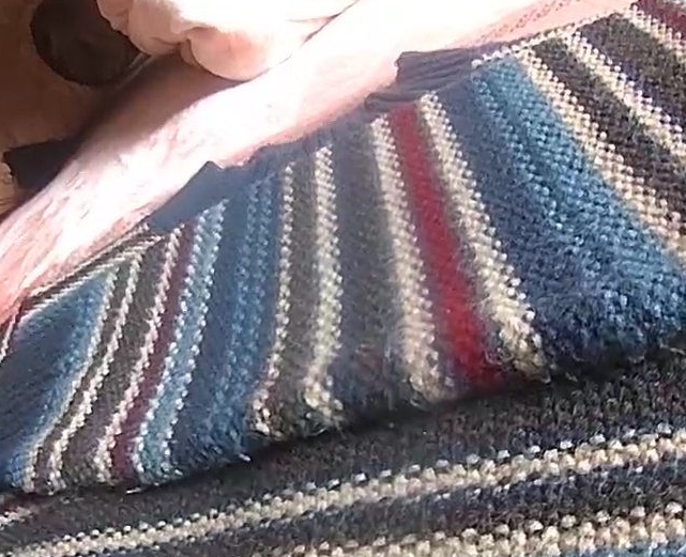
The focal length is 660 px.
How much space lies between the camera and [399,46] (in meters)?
0.385

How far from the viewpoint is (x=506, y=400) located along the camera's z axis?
143mm

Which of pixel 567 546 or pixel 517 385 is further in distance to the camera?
pixel 517 385

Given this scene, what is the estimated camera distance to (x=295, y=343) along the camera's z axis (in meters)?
0.191

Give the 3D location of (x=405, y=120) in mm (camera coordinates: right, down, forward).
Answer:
(24, -63, 252)

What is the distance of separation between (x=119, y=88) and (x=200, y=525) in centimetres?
75.5

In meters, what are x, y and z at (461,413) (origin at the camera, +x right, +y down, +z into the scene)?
(0.027, 0.030, 0.148)

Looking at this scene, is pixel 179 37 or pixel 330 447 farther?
pixel 179 37

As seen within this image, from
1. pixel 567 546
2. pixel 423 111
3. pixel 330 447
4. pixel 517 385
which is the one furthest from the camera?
pixel 423 111

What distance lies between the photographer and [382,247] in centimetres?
20.2

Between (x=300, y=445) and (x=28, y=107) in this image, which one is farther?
(x=28, y=107)

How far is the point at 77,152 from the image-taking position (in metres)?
0.770

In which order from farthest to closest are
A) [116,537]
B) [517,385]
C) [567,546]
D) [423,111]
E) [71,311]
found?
1. [71,311]
2. [423,111]
3. [116,537]
4. [517,385]
5. [567,546]

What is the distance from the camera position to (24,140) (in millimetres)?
742

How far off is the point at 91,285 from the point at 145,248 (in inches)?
1.42

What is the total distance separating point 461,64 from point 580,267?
0.543 feet

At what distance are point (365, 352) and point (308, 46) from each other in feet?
1.296

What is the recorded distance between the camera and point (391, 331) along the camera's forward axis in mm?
168

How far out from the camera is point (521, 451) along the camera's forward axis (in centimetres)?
13.1

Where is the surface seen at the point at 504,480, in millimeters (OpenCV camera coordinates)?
(34, 40, 129)

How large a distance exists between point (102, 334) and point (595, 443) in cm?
22.2

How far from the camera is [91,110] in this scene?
781mm

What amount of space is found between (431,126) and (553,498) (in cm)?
15.5
